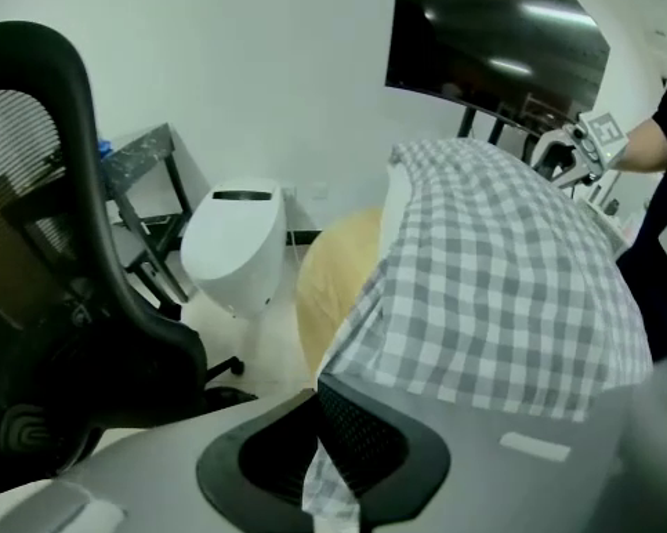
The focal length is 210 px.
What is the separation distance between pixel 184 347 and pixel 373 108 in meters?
1.191

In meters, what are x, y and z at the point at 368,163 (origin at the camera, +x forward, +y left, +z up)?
(1.103, -0.198, 0.574)

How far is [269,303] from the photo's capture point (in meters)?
1.096

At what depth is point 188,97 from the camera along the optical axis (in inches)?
26.50

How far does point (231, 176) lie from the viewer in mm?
1016

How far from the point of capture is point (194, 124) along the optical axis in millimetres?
774

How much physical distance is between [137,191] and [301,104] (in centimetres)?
105.0

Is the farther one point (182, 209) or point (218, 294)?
point (182, 209)

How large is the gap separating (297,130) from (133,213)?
0.818 m

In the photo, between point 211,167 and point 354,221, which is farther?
point 211,167

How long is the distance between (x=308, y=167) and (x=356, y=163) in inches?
10.48

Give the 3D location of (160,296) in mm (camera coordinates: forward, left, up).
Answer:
(483, 497, -82)

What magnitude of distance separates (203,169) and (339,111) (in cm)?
75.9

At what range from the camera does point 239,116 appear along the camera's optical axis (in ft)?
2.645

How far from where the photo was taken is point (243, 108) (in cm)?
78.3

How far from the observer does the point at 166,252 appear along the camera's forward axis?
0.846 metres

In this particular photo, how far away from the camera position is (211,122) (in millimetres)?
791

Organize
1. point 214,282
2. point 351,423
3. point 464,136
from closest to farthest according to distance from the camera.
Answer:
point 351,423 → point 214,282 → point 464,136

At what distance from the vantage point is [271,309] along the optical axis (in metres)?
1.071

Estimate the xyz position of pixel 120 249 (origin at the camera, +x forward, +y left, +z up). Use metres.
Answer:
(0.356, 0.506, 0.048)

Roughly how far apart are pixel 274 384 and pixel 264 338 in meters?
0.232

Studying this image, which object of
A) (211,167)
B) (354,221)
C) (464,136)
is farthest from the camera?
(211,167)
